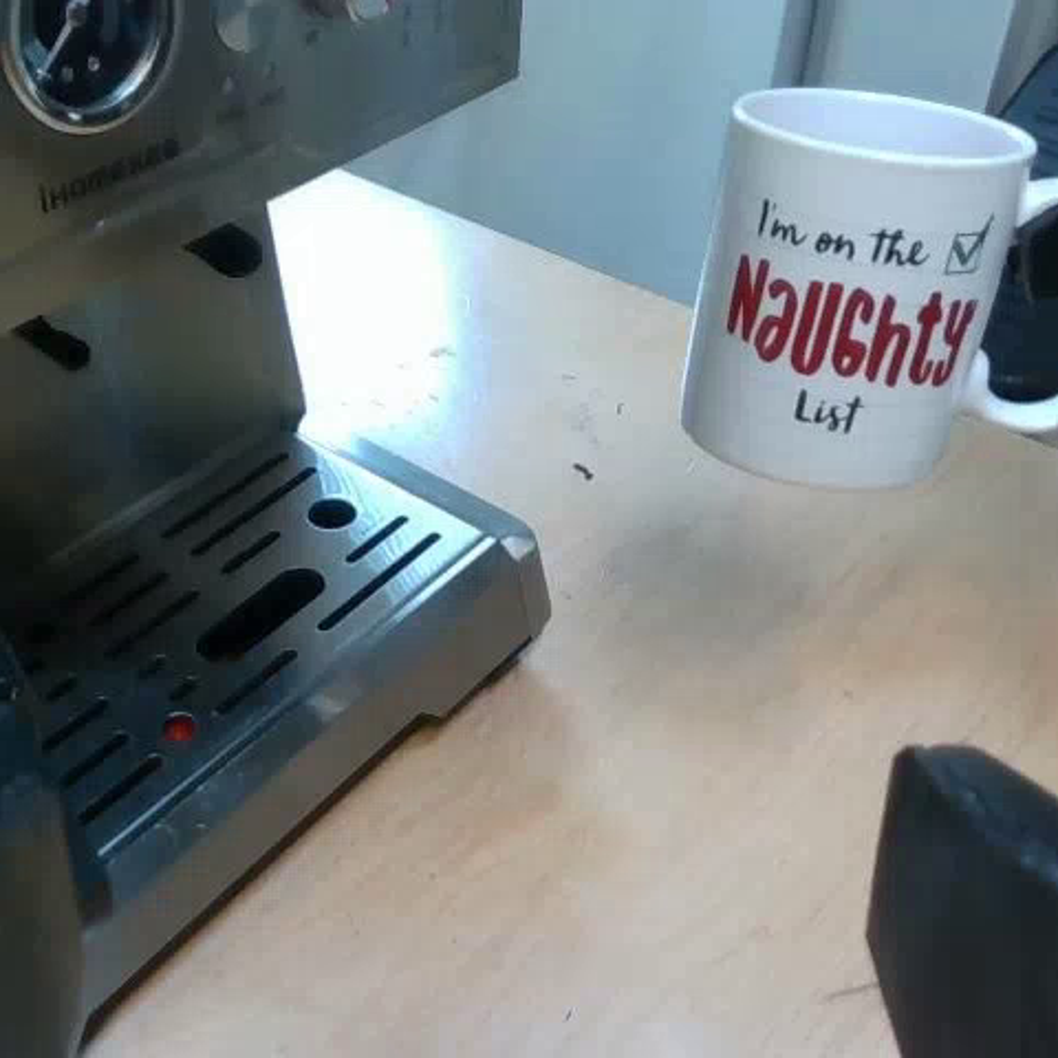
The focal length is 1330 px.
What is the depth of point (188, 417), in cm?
50.4
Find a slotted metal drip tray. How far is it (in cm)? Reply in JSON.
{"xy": [292, 607], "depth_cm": 47.3}
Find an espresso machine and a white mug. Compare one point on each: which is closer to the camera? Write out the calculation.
Espresso machine: pixel (71, 629), depth ~ 46.0 cm
White mug: pixel (869, 219), depth ~ 34.6 cm
Comparison: 34.6 < 46.0
Closer: white mug
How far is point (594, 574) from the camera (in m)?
0.57
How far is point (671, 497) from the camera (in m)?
0.61
